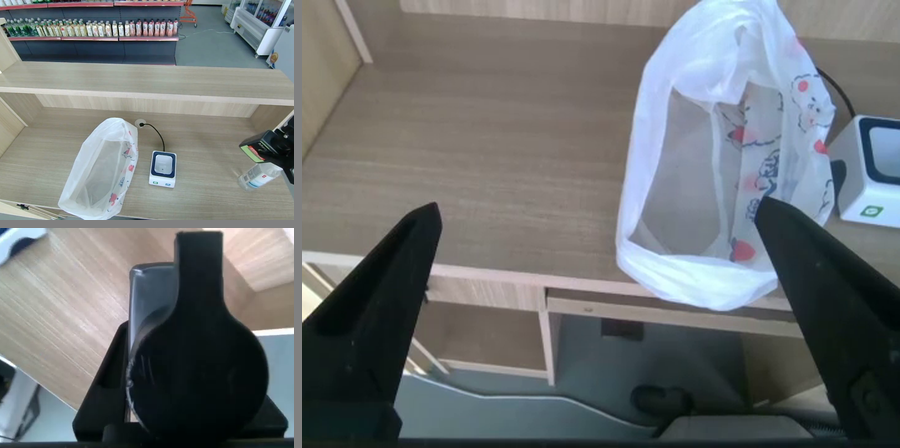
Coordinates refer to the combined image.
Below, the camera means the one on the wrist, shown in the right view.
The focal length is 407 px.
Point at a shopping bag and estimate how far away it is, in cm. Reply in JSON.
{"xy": [722, 148], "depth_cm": 51.2}
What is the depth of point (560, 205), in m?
0.468
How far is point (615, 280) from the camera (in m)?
0.420
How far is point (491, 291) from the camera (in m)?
0.503
